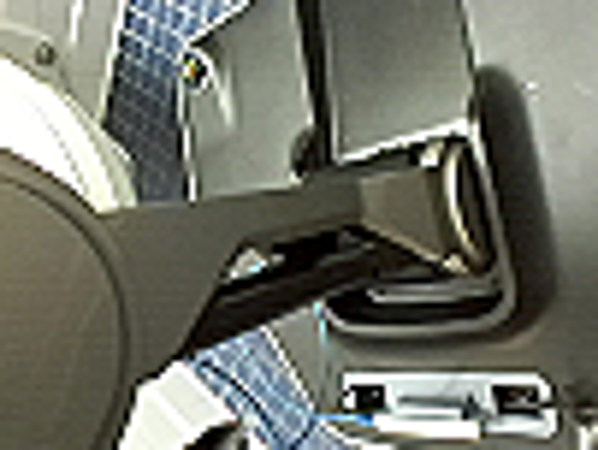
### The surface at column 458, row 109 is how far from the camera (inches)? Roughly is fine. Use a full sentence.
The z-distance from the camera to the surface at column 458, row 109 is 20 inches.

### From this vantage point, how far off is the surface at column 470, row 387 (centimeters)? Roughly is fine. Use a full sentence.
Looking through the camera, the surface at column 470, row 387 is about 48 centimeters away.

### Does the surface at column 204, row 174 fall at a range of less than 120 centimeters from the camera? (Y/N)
Y

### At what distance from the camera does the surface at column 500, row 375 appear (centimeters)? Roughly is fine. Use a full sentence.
The distance between the lens and the surface at column 500, row 375 is 46 centimeters.

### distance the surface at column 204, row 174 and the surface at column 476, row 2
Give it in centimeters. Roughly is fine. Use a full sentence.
The distance from the surface at column 204, row 174 to the surface at column 476, row 2 is 40 centimeters.

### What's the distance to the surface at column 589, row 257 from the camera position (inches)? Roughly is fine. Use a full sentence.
Measured from the camera, the surface at column 589, row 257 is 16 inches away.

